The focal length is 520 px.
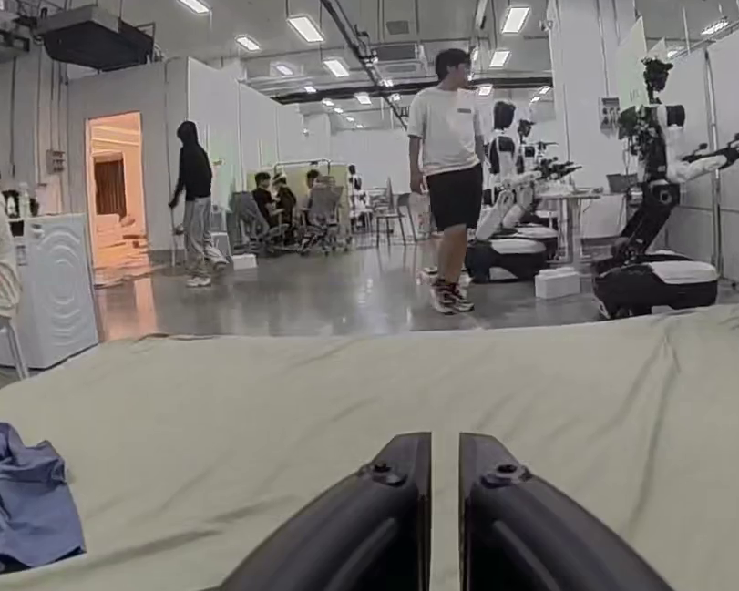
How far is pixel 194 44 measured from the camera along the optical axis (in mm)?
8456

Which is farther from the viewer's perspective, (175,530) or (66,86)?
(66,86)

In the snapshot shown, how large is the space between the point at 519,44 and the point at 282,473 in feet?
29.022

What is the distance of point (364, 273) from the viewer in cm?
571.2

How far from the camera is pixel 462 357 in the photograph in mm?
1115

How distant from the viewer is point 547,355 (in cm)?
105.7

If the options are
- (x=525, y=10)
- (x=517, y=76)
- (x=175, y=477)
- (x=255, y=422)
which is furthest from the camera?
(x=517, y=76)

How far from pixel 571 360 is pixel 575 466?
435 mm

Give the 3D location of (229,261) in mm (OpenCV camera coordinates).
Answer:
(-1893, -421, 6851)

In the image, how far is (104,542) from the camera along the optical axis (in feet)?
1.664

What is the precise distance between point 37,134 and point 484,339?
8.113m

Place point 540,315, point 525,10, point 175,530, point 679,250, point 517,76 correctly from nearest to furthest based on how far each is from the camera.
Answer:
1. point 175,530
2. point 540,315
3. point 679,250
4. point 525,10
5. point 517,76

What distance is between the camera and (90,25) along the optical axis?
5681 mm

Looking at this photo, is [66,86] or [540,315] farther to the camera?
[66,86]

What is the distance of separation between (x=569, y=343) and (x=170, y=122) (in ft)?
24.810

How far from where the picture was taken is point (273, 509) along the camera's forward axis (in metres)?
0.584

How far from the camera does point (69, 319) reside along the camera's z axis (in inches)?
111.67

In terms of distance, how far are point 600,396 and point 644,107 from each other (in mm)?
2323

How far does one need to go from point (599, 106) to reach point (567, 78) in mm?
555

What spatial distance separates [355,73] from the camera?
27.687 feet

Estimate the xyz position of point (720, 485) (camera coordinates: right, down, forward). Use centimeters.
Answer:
(39.3, 23.6, 48.5)

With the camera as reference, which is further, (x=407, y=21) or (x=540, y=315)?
(x=407, y=21)

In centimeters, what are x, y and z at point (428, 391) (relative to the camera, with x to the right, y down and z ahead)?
(10.4, 17.5, 93.0)
